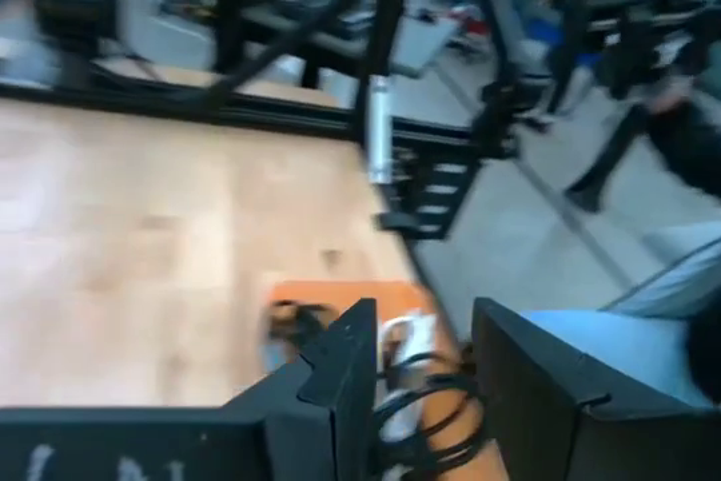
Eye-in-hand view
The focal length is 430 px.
Would moving the gripper 46 centimeters in its pointing direction leave it still before the tray @ 330,297? Return a boolean. false
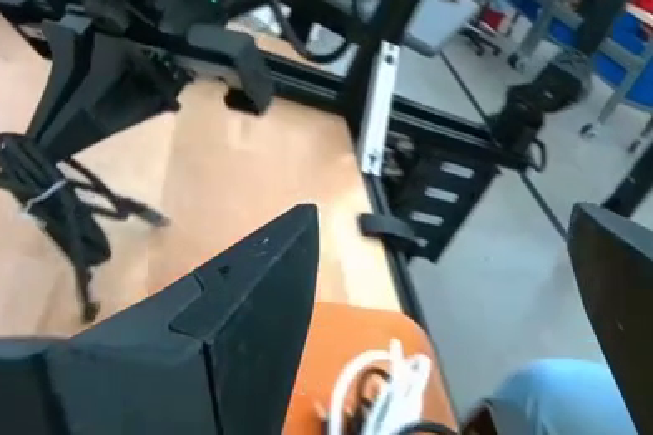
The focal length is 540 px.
Would moving the gripper 9 centimeters in its pointing direction leave it still before the coil @ 44,196? Return a boolean. true
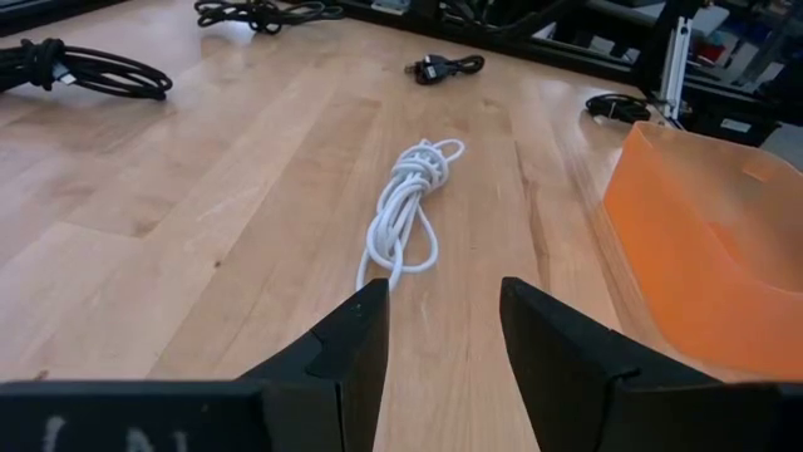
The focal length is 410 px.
Would moving the gripper 6 centimeters in its pointing direction leave it still before the orange tray @ 703,239? Return a boolean. true
